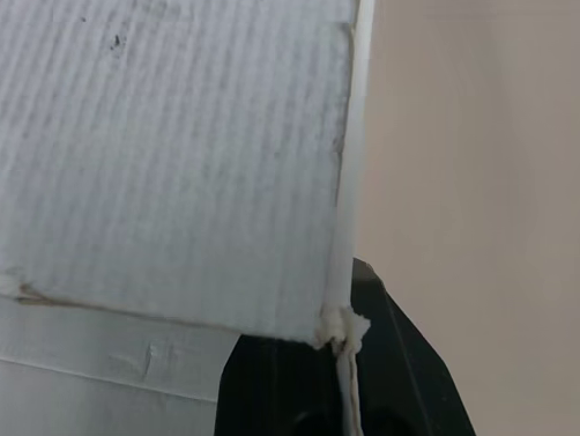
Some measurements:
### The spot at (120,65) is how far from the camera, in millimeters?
68 mm

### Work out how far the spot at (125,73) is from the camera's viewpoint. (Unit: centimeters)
6.8 cm

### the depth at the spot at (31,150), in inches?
2.6 in

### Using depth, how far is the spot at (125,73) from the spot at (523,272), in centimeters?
13.9 cm

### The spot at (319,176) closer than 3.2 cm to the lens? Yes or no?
No

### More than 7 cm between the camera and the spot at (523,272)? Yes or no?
Yes

